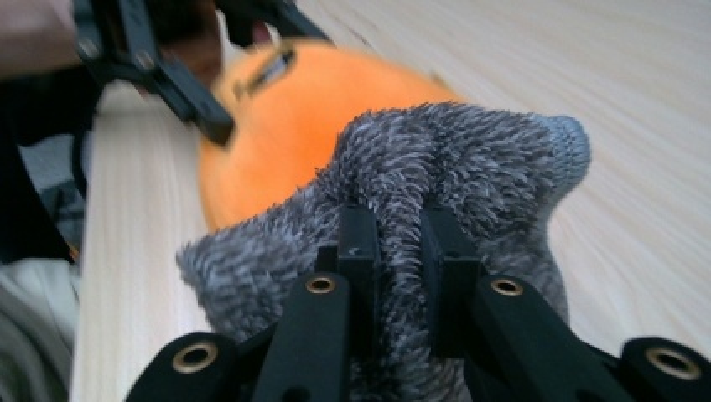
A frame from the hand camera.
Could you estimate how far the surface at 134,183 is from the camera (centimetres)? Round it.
25 centimetres.
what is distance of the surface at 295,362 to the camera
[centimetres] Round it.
5 centimetres.
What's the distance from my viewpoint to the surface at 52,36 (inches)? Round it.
10 inches.
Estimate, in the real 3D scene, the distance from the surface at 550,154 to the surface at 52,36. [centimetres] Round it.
32 centimetres.
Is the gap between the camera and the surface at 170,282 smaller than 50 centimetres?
Yes.
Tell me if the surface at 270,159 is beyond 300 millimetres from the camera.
No.
